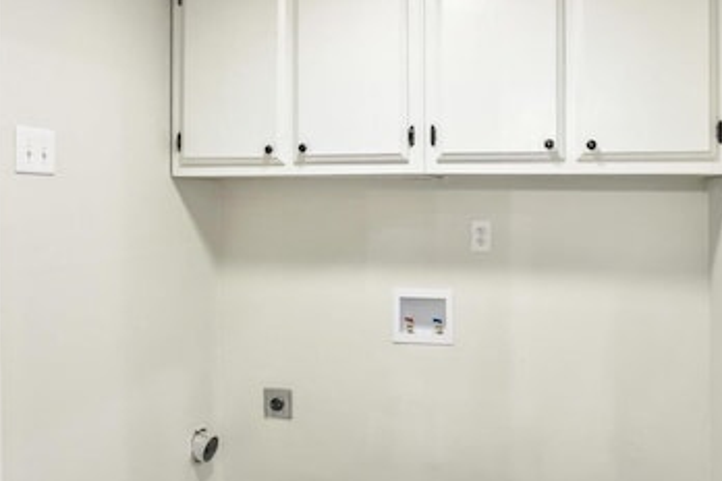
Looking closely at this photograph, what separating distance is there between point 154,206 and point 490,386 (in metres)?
1.36

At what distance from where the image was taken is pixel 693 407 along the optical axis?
6.51ft

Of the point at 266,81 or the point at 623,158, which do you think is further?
the point at 266,81

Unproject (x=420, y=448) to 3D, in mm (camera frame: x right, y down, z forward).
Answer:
(233, 805, 2265)

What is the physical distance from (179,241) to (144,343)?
1.30 ft

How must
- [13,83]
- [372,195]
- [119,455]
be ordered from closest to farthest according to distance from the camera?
[13,83] < [119,455] < [372,195]

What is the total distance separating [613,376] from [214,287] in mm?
1579

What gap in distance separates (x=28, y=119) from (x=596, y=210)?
1.75 meters

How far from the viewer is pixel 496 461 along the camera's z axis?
217 centimetres

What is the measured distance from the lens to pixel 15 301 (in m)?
1.62

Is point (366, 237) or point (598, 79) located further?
point (366, 237)

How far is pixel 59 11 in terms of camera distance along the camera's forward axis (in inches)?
70.0

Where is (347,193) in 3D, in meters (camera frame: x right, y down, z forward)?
(-0.04, -0.17, 2.35)

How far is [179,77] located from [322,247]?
792mm

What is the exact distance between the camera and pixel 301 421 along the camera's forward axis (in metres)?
2.41

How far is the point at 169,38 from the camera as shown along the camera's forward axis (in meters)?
2.27

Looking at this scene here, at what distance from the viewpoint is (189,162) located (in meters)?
2.24

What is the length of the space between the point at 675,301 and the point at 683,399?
345 millimetres

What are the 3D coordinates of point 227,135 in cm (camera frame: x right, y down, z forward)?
(-46, -36, 219)

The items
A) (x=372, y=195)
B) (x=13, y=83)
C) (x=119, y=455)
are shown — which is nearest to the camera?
(x=13, y=83)

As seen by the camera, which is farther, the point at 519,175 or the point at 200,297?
the point at 200,297

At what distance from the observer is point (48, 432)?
67.5 inches

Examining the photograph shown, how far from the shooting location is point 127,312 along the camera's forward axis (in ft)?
6.62
